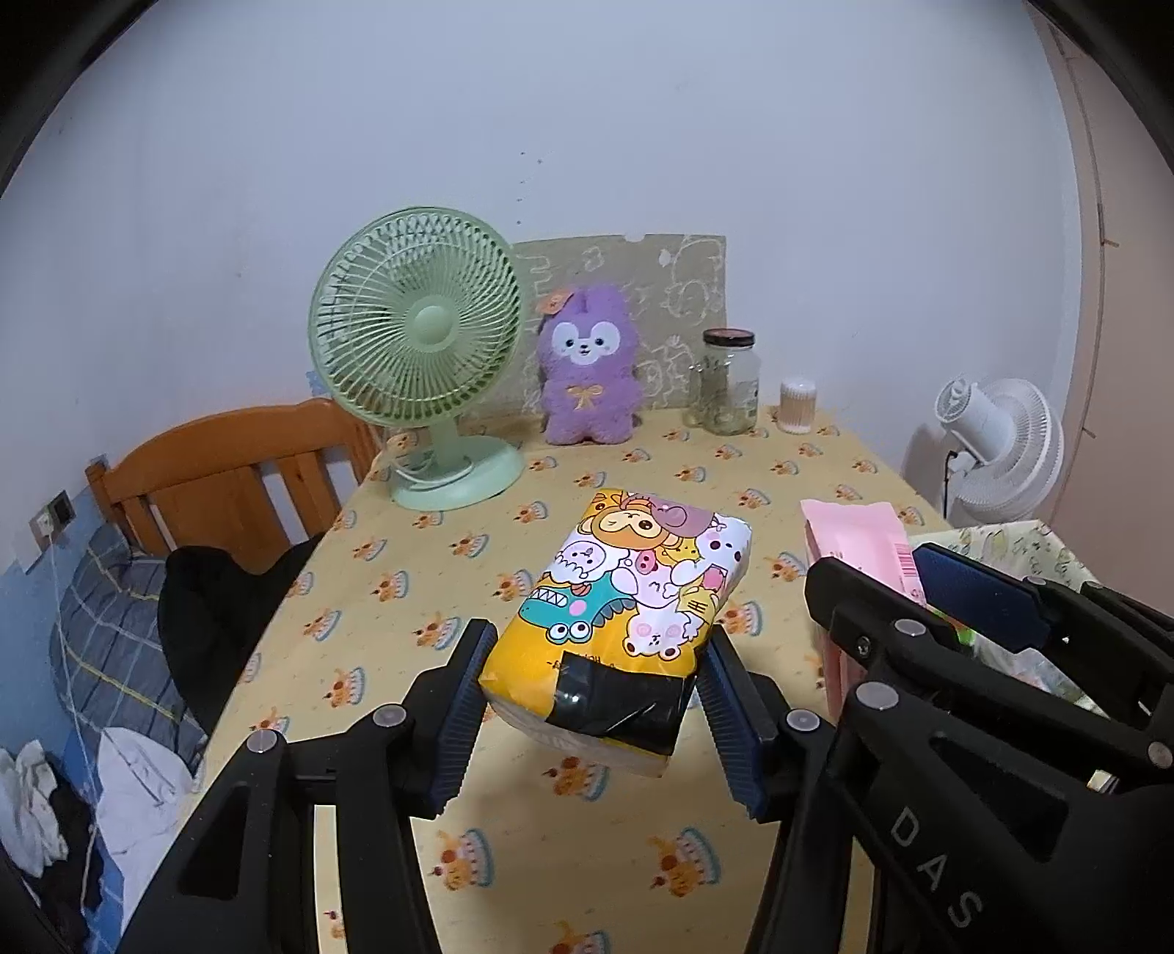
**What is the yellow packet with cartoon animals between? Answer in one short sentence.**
The yellow packet is between the two jaws of the black gripper.

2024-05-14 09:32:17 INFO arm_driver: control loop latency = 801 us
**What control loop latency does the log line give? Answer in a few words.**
801 us

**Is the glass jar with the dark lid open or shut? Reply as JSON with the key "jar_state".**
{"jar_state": "shut"}

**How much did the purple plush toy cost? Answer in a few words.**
Can't tell from the photo.

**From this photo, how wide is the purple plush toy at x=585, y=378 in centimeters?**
about 12.8 centimeters

